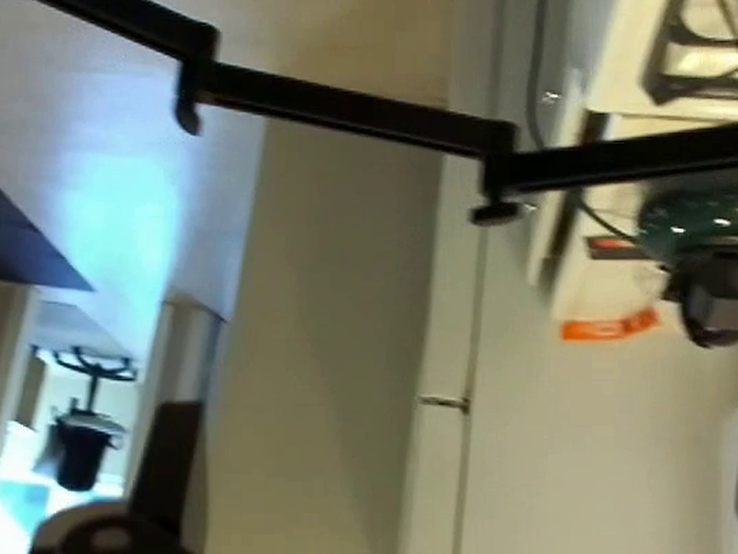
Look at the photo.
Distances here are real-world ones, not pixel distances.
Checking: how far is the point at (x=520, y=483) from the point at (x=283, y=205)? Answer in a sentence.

In the real scene, the point at (x=520, y=483) and the point at (x=283, y=205) are separated by 0.81 m, point to point.

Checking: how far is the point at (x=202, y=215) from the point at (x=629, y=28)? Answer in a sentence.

In the real scene, the point at (x=202, y=215) and the point at (x=629, y=28) are separated by 2.35 m, point to point.

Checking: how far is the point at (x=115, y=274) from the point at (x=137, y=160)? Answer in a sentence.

In the real scene, the point at (x=115, y=274) and the point at (x=137, y=160) are separated by 1.11 m, point to point.

